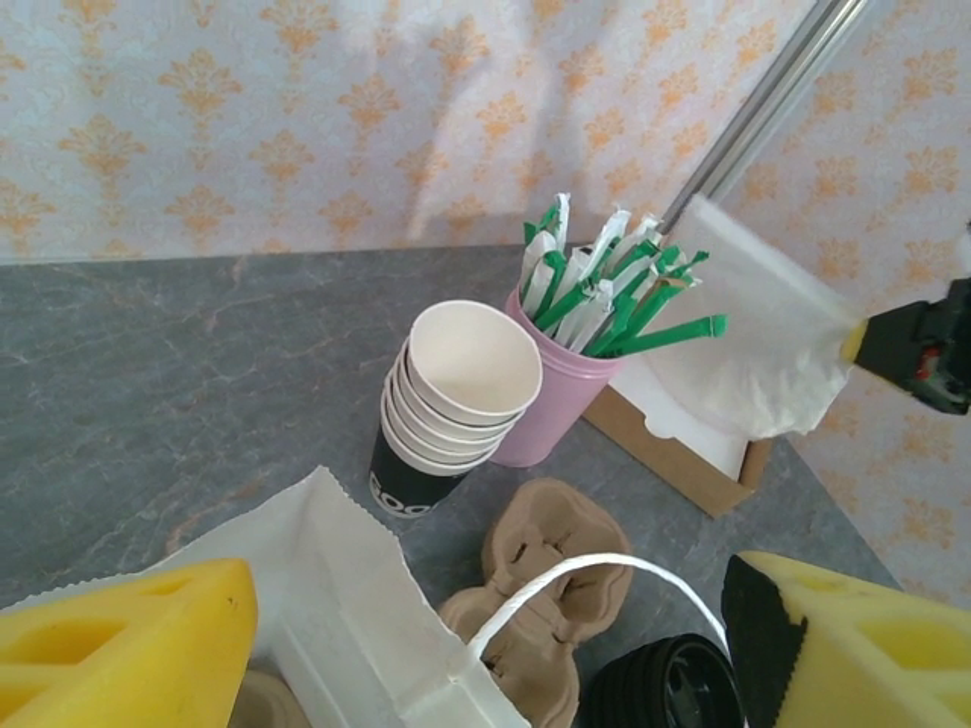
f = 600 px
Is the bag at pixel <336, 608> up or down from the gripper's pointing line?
Down
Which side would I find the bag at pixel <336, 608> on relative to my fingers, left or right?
left
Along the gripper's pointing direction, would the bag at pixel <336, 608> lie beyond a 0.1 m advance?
No
